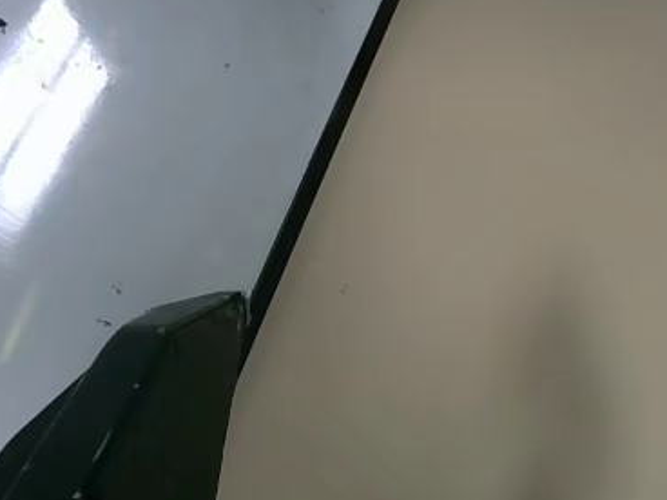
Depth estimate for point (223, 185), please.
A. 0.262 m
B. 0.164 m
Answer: B
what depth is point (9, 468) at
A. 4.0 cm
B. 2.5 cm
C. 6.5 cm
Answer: C
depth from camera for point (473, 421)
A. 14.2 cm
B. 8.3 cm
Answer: A
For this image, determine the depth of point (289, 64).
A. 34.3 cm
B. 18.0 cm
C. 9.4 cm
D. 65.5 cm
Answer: B
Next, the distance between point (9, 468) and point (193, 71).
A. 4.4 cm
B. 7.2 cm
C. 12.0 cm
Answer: C
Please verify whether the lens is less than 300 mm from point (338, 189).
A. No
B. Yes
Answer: B
